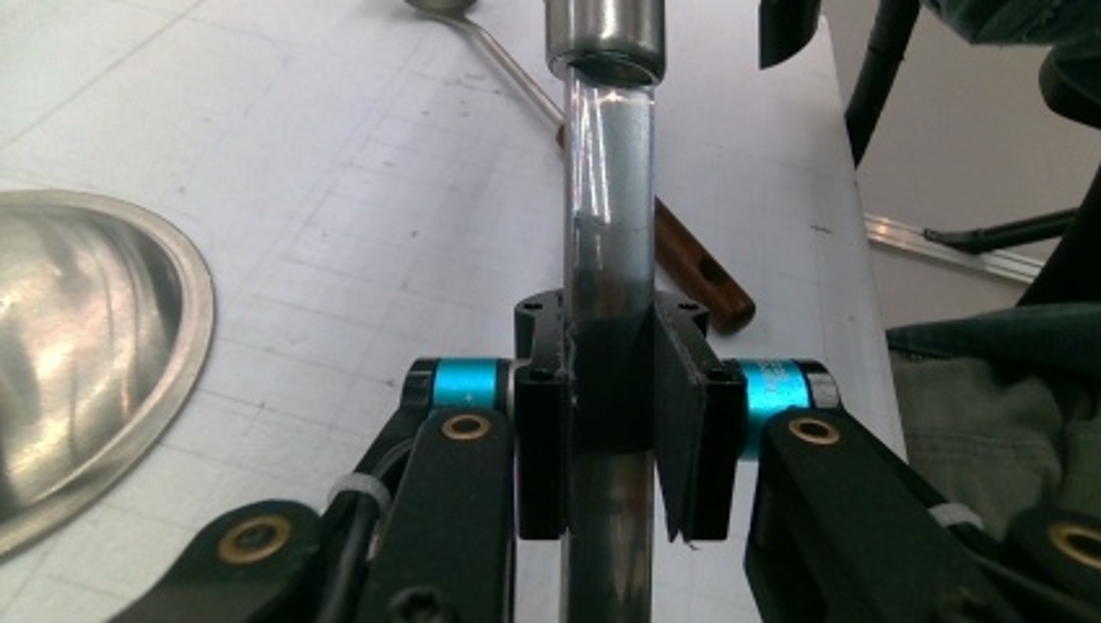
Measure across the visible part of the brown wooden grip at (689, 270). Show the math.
True size ≈ 1.6 cm
Endpoints: (675, 283), (706, 256)
Apparent size = √((706 − 675)² + (283 − 256)²) = 41 px
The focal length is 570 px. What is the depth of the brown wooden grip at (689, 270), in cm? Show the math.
Depth = focal length × true size / apparent size = 570 × 1.6 / 41 = 22.2 cm
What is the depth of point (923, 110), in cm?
150.4
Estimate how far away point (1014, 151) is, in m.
1.442
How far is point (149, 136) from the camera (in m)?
0.247
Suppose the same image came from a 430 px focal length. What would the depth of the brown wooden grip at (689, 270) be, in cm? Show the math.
Depth = focal length × true size / apparent size = 430 × 1.6 / 41 = 16.8 cm
